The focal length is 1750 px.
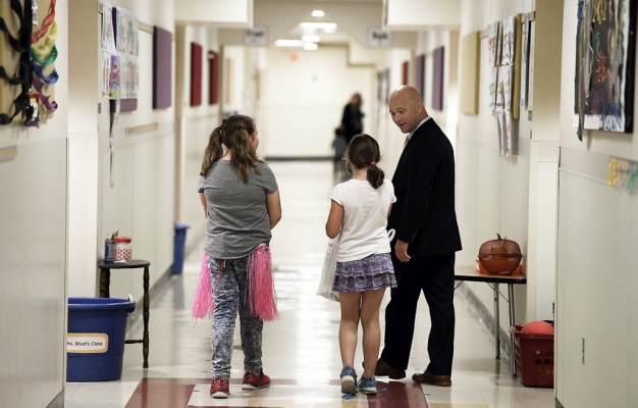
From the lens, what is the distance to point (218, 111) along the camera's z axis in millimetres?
25158

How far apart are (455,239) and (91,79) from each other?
7.58 ft

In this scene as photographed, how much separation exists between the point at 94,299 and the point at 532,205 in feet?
8.03

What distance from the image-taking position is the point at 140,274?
40.6 ft

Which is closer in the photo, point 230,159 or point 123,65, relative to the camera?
point 230,159

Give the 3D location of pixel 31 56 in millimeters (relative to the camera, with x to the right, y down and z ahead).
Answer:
(-1138, -582, 6901)

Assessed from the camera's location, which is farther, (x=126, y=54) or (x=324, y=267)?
(x=126, y=54)

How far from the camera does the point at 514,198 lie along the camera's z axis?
1052 cm

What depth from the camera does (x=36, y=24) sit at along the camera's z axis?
6.98m

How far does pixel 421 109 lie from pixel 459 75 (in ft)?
19.9

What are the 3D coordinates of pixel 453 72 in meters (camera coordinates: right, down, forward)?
(1.24, -1.21, 16.13)

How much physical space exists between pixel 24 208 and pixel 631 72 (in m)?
2.42

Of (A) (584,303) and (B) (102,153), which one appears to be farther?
(B) (102,153)

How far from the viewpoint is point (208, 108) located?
22736mm

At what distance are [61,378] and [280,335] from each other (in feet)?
11.4

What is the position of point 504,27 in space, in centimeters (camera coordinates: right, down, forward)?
(115, -109, 1082)

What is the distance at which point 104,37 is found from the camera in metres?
9.87

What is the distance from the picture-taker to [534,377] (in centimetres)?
910

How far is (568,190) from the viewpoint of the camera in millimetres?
7841

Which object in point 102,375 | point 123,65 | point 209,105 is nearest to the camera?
point 102,375

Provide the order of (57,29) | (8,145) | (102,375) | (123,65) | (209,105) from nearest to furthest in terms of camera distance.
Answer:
(8,145) → (57,29) → (102,375) → (123,65) → (209,105)

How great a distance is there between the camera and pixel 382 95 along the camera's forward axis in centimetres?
3386

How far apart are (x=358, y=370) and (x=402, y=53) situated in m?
18.0
